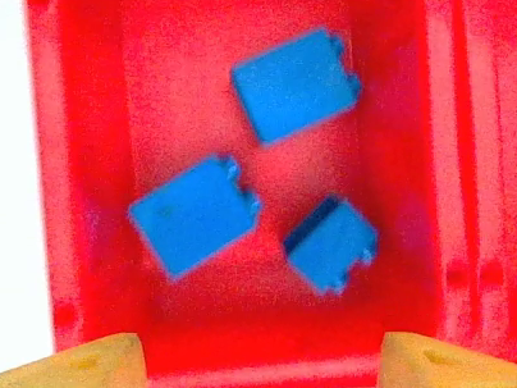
(1) Horizontally, is the blue block seen at (293,86) to the left or right of the gripper in the frame?
Solution: right
(2) In the image, going from the blue block seen at (293,86) to the blue lego seen at (335,237), is the direction up or down?
Solution: down
(3) Should the blue lego seen at (335,237) be moved right in order to line up with the stationary gripper?
Solution: nope
